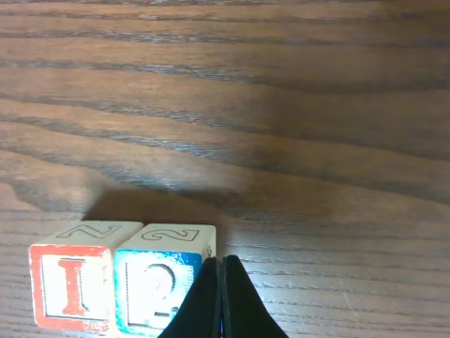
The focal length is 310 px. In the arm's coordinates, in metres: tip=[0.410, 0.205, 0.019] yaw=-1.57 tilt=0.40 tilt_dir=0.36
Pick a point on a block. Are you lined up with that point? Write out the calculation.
Block: at (71, 256)
Where the gripper would land: (227, 250)
Offset right in the picture: about -0.049 m
Offset up in the picture: about 0.005 m
Picture right, in the arm's axes = (cos(yaw), sin(yaw)) = (cos(-1.57), sin(-1.57)) = (0.001, -1.000)
Picture up, in the arm's axes = (-sin(yaw), cos(yaw)) = (1.000, 0.001)
Move = offset right * picture right + offset up * picture up = -0.049 * (0.001, -1.000) + 0.005 * (1.000, 0.001) = (0.005, 0.049) m
Target = tip + move = (0.410, 0.205) + (0.005, 0.049) = (0.415, 0.254) m
Length of the move = sqrt(0.005^2 + 0.049^2) = 0.049 m
Lined up (within 0.02 m)? 0.049 >= 0.02, so no
